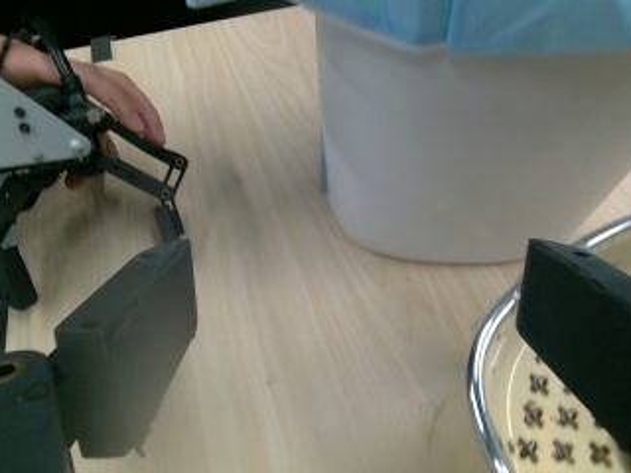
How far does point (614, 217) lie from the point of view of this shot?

31.7 cm

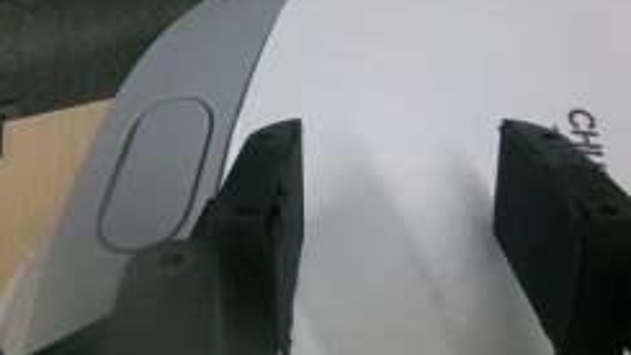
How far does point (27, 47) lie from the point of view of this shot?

143.7 cm

